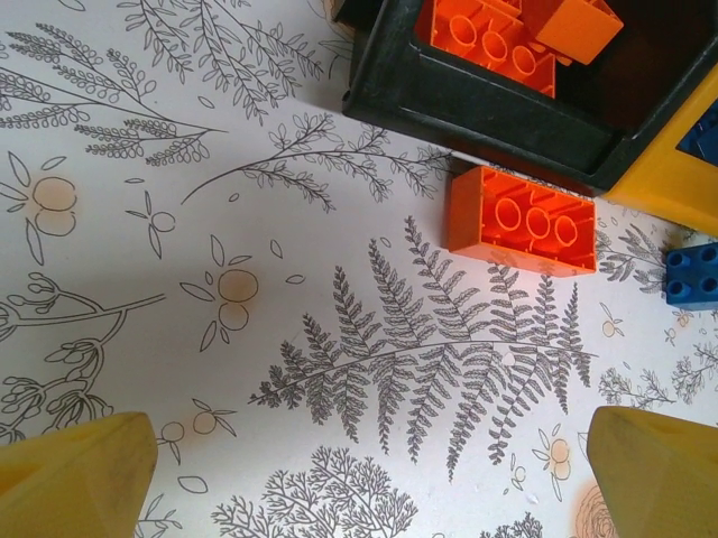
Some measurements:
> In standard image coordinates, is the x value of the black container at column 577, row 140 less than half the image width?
no
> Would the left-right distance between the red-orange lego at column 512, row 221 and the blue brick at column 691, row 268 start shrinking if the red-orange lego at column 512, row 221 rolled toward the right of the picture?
yes
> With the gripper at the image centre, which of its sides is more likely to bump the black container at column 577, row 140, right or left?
right
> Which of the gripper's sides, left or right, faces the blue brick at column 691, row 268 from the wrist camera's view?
right
